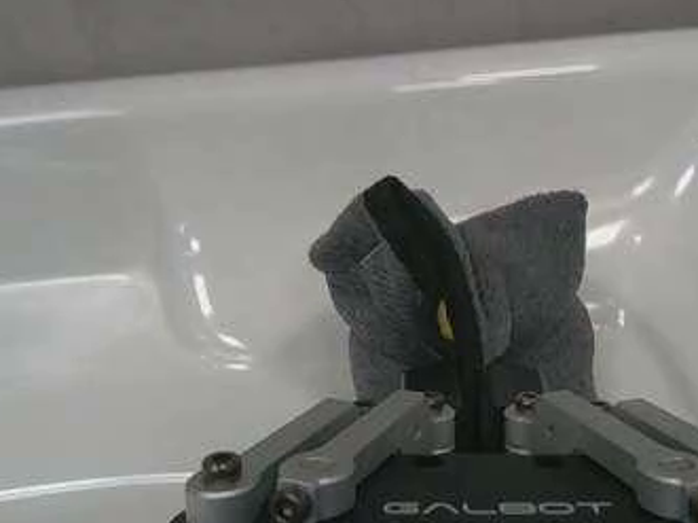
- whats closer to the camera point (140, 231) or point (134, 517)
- I'd say point (134, 517).
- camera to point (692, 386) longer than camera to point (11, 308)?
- No
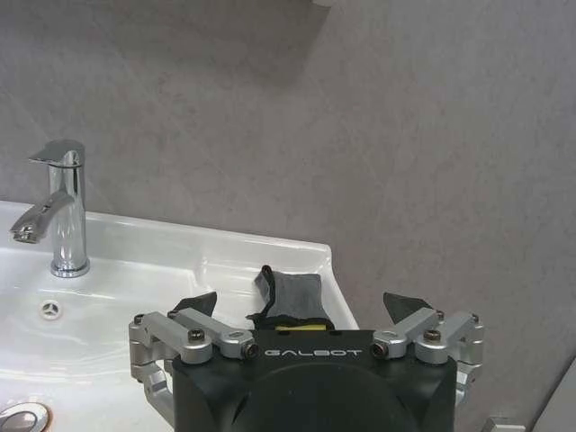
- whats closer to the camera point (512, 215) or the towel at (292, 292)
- I'd say the towel at (292, 292).
